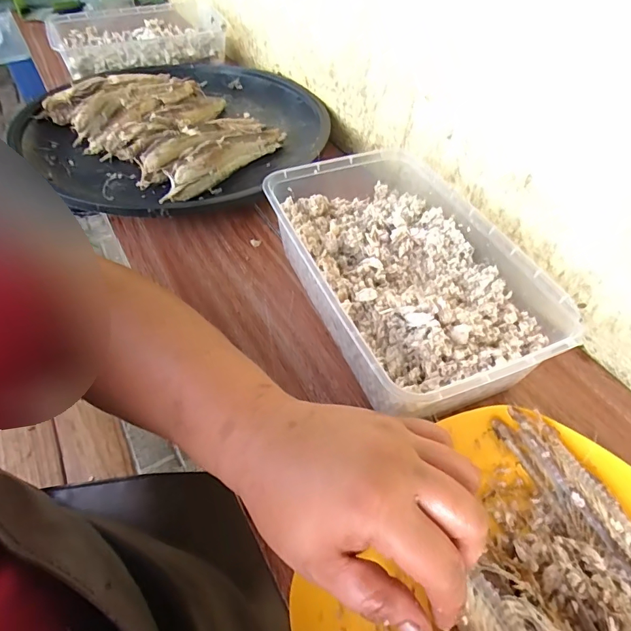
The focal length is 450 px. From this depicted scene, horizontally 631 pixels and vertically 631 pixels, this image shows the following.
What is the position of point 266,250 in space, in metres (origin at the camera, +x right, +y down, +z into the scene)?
(-0.051, -0.068, 0.456)

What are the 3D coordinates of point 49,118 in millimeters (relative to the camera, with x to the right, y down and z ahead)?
(-329, -245, 537)

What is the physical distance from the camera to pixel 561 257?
38.0 centimetres

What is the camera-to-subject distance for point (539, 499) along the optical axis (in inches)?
11.73

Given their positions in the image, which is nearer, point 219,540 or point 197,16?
point 219,540

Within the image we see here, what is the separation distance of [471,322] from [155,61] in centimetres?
61.9

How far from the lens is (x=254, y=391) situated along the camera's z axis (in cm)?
25.6

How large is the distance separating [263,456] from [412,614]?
9.8 centimetres

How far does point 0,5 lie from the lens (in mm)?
886

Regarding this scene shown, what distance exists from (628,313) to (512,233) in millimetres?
114

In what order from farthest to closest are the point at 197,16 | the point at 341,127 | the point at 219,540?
the point at 197,16, the point at 341,127, the point at 219,540

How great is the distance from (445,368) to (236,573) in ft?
1.057

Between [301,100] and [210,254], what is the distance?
29.4 cm

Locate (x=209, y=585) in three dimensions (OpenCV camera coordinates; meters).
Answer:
(-0.092, 0.232, 0.387)

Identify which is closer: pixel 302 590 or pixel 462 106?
pixel 302 590

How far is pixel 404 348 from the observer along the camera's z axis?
330mm

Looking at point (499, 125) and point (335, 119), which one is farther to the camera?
point (335, 119)

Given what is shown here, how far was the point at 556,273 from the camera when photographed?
38.8 cm

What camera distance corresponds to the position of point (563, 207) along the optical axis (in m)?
0.365

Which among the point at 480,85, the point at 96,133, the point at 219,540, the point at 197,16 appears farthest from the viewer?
the point at 197,16

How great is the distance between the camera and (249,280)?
428 mm

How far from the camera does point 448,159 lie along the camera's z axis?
1.455 feet

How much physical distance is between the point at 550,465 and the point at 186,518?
0.347 meters
